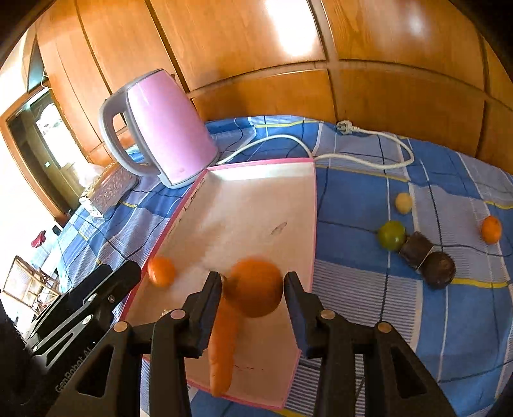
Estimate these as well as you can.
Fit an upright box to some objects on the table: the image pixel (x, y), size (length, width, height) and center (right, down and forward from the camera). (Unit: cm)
1. green lime: [391, 235]; [2.8, 2.7, 2.4]; [14.4, 2.9, 17.1] cm

